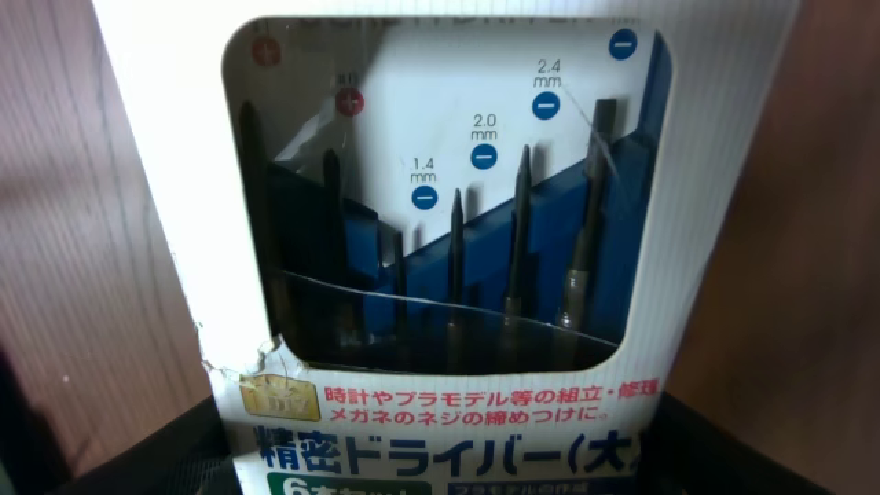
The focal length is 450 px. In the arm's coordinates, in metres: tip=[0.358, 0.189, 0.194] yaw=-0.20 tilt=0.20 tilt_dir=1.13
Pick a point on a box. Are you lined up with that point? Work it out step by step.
Box: at (487, 398)
Spot straight below the gripper: (435, 409)
Error right in the image ≈ 0.007 m
Error up in the image ≈ 0.017 m
Image right, in the arm's axes = (cos(yaw), sin(yaw)) = (cos(-0.20), sin(-0.20)) = (0.980, -0.199)
Image up, in the arm's axes = (-sin(yaw), cos(yaw)) = (0.199, 0.980)
Move = error right × image right + error up × image up = 0.007 × (0.980, -0.199) + 0.017 × (0.199, 0.980) = (0.010, 0.015) m
Target = tip + move = (0.358, 0.189) + (0.010, 0.015) = (0.368, 0.204) m
Distance to move = √(0.010² + 0.015²) = 0.018 m
Lined up (within 0.02 m)? 0.018 < 0.02, so yes
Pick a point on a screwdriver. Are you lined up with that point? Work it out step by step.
Screwdriver: at (524, 176)
Spot straight below the gripper: (435, 409)
Error right in the image ≈ 0.014 m
Error up in the image ≈ 0.051 m
Image right, in the arm's axes = (cos(yaw), sin(yaw)) = (cos(-0.20), sin(-0.20)) = (0.980, -0.199)
Image up, in the arm's axes = (-sin(yaw), cos(yaw)) = (0.199, 0.980)
Move = error right × image right + error up × image up = 0.014 × (0.980, -0.199) + 0.051 × (0.199, 0.980) = (0.024, 0.047) m
Target = tip + move = (0.358, 0.189) + (0.024, 0.047) = (0.382, 0.236) m
Distance to move = √(0.024² + 0.047²) = 0.053 m
Lined up (within 0.02 m)? 0.053 ≥ 0.02, so no
